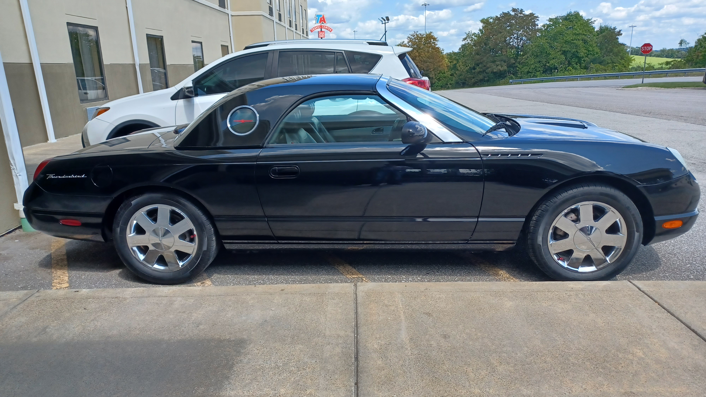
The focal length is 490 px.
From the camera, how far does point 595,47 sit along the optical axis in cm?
6500

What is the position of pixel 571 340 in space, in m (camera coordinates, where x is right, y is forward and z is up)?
(1.23, 2.77, -0.80)

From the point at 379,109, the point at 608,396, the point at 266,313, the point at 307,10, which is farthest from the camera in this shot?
the point at 307,10

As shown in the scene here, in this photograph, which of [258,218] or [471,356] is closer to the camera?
[471,356]

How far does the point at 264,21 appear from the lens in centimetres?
2761

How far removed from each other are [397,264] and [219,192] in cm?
152

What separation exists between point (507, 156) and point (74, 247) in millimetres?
3986

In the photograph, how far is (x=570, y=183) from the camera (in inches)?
135

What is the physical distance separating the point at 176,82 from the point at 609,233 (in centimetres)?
1566

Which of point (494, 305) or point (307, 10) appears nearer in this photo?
point (494, 305)

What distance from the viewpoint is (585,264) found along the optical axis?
355 cm

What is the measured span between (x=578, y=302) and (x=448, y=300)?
2.69 feet

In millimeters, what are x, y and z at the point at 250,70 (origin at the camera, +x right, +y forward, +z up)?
(-1417, 6859, 1778)

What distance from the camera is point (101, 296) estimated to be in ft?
11.2

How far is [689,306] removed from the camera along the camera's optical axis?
309 centimetres

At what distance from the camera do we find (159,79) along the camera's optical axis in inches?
616

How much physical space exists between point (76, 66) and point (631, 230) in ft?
39.6

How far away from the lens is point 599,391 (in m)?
2.38

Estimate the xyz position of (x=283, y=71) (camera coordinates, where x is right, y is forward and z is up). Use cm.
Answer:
(-97, 686, 177)

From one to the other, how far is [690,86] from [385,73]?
25.7 meters

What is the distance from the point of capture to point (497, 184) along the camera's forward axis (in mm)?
3408

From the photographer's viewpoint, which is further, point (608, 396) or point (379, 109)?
point (379, 109)

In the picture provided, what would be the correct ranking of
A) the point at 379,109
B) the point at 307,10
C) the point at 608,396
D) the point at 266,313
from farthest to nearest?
the point at 307,10 → the point at 379,109 → the point at 266,313 → the point at 608,396
